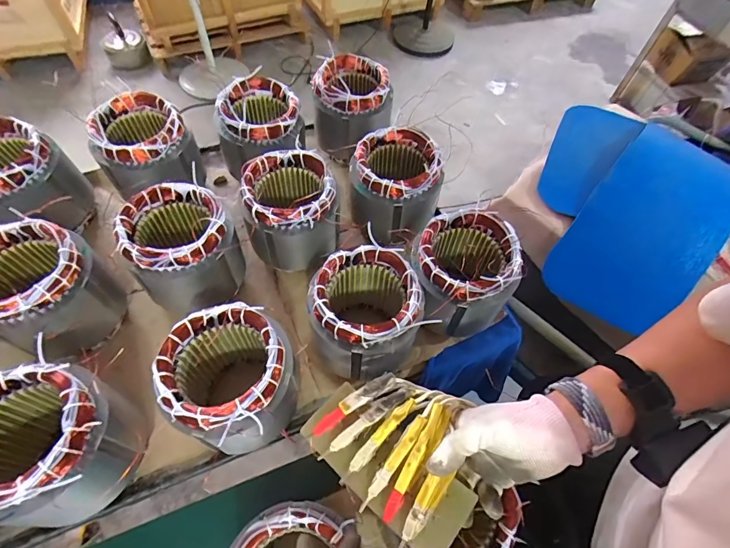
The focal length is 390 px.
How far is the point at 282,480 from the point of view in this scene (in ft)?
1.949

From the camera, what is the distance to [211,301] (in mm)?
595

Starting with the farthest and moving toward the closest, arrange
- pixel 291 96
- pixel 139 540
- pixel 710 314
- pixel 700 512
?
pixel 291 96 → pixel 139 540 → pixel 710 314 → pixel 700 512

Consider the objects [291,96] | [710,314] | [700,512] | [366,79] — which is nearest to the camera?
[700,512]

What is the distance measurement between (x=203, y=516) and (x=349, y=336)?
1.170ft

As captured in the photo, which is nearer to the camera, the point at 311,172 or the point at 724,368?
the point at 724,368

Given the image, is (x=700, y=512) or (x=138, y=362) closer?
(x=700, y=512)

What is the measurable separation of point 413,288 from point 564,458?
0.240 meters

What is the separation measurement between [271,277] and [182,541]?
400mm

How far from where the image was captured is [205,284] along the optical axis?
1.856 ft

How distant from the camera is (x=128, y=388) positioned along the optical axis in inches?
21.88

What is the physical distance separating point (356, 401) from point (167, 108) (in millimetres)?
588

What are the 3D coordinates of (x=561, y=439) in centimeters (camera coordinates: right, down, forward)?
(17.5, 14.7, 34.8)

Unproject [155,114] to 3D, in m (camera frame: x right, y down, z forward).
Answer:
(-0.365, -0.278, 0.681)

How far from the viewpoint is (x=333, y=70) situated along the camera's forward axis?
30.63 inches

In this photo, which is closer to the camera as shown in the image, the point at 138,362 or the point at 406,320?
the point at 406,320

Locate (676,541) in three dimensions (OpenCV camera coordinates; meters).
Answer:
(0.224, 0.192, 0.280)

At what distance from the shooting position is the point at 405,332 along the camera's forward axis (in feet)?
1.603

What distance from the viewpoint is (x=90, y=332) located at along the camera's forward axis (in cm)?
57.4

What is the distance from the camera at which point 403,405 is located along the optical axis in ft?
1.298

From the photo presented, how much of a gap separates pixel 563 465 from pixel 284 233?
17.56 inches

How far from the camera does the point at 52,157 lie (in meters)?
0.628

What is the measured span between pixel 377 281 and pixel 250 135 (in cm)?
34.7
